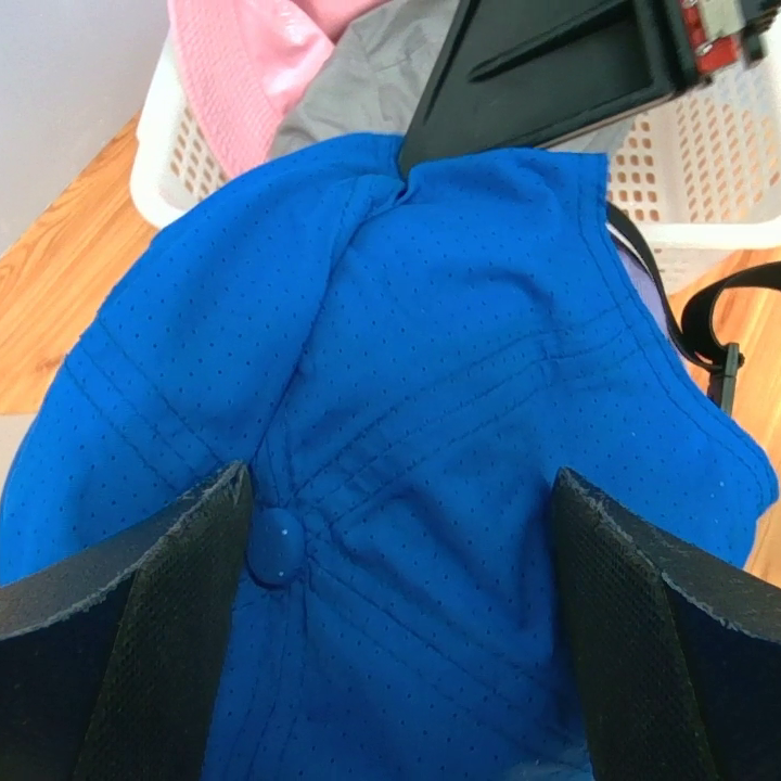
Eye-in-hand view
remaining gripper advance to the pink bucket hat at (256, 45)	36.8 cm.
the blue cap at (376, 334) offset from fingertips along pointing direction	2.8 cm.
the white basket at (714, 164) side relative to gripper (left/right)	Right.
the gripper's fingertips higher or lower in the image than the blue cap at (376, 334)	Lower.
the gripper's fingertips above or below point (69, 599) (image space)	Above.
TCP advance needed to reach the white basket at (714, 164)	30.0 cm.
